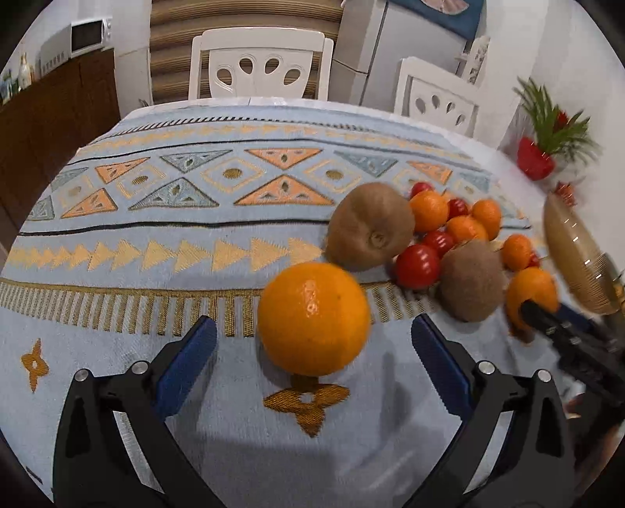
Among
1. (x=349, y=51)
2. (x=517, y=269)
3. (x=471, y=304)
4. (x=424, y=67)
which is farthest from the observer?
(x=349, y=51)

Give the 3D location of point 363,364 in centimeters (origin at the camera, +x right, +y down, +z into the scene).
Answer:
(2.9, 6.5, 12.6)

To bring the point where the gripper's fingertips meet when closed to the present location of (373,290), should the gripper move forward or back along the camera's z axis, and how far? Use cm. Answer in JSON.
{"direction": "forward", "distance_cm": 2.8}

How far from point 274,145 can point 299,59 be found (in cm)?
44.0

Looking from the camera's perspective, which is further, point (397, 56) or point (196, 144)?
point (397, 56)

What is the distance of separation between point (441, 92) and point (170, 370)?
837 mm

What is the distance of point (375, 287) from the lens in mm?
160

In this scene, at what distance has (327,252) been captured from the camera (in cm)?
17.2

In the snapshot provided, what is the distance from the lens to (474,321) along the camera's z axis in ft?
0.46

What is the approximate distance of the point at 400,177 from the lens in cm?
25.8

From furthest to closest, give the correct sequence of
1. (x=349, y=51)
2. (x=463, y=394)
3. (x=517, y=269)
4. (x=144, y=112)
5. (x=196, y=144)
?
1. (x=349, y=51)
2. (x=144, y=112)
3. (x=196, y=144)
4. (x=517, y=269)
5. (x=463, y=394)

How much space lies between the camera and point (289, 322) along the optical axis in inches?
3.65

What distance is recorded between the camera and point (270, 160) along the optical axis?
0.763ft

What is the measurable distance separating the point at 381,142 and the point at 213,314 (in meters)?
0.30

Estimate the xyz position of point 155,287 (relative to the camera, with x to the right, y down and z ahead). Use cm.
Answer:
(-10.0, 2.4, 13.0)

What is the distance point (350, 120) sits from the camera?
14.43 inches

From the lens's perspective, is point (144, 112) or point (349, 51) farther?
point (349, 51)

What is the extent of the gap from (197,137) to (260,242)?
0.612 feet

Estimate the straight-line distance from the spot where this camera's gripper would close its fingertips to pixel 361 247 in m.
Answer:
0.05

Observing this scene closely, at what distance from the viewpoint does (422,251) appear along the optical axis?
0.15 meters

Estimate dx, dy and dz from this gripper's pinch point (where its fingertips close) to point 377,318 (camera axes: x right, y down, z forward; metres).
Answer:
(0.042, 0.009, 0.015)

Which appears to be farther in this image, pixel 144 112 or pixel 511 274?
pixel 144 112

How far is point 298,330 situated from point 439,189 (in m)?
0.26

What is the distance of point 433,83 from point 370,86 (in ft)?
1.61

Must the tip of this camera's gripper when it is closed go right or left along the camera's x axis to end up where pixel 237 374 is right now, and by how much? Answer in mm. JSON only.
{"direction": "left", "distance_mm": 39}

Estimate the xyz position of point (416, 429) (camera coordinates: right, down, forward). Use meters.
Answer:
(0.060, 0.103, 0.101)

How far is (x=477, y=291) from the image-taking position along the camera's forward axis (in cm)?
12.8
